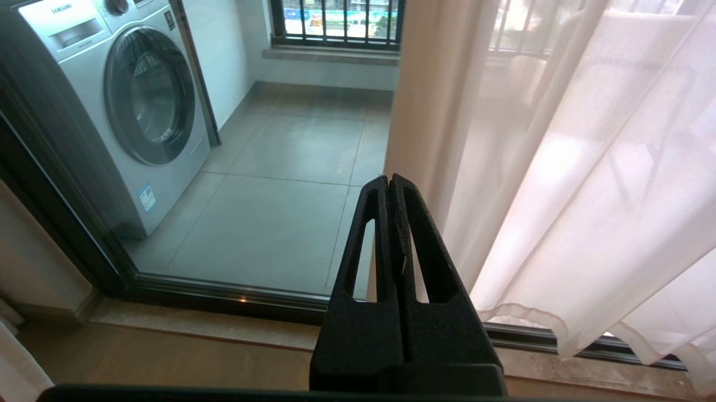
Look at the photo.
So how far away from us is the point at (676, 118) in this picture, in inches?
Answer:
21.8 in
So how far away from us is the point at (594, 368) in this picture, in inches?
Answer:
42.9 in
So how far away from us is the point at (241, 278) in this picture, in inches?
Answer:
48.5 in
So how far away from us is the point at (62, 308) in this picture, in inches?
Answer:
42.7 in
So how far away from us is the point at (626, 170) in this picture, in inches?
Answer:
24.7 in
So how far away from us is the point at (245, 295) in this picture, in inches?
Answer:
47.0 in
